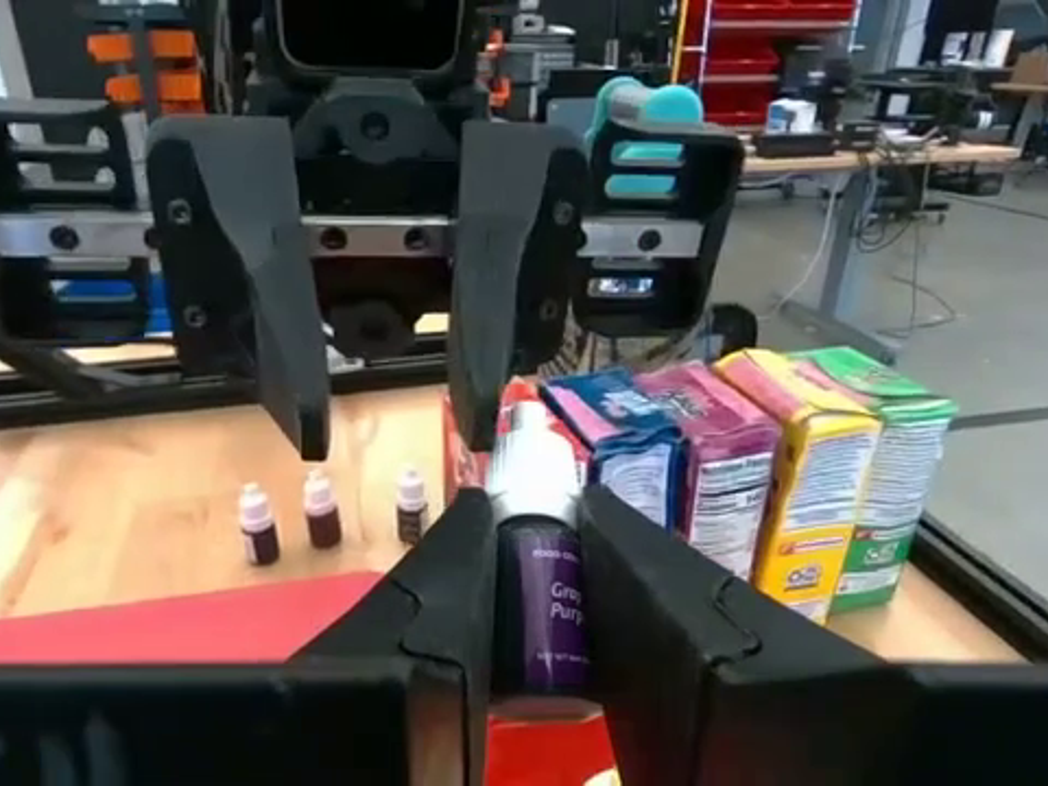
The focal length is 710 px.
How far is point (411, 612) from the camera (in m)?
0.067
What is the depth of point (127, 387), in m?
0.557
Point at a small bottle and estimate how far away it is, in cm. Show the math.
Location: (256, 520)
Opposite edges: (249, 483), (266, 565)
Size in the image = sqrt((266 - 249)**2 + (565 - 483)**2) = 84 px
Actual size ~ 4.9 cm
Depth = focal length * actual size / size in the image = 710 * 4.9 / 84 = 41.4 cm
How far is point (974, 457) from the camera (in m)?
2.070
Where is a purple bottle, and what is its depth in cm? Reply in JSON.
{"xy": [533, 477], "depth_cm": 11.4}
